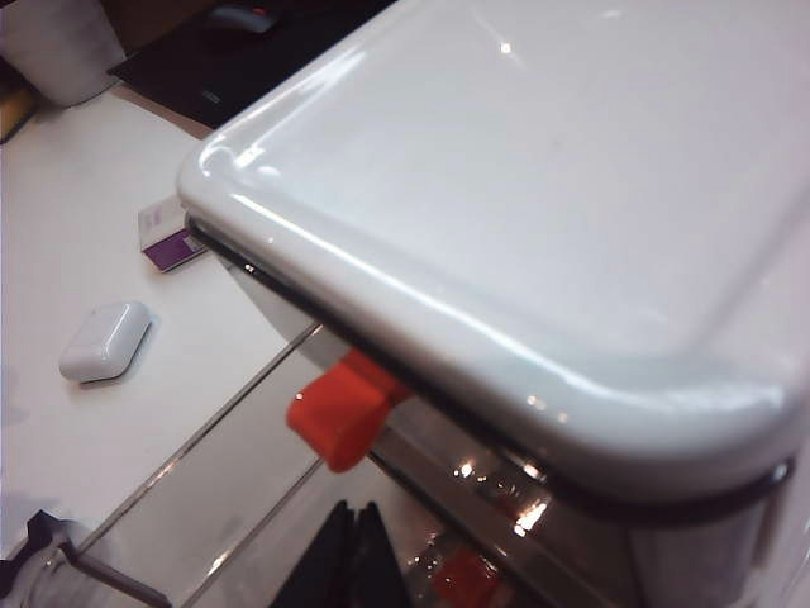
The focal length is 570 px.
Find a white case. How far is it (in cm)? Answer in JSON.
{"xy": [105, 341], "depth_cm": 34.2}
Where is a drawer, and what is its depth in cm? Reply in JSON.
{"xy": [544, 215], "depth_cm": 8.2}
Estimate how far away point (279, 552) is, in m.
0.238
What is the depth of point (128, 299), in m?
0.405
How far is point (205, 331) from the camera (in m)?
0.353
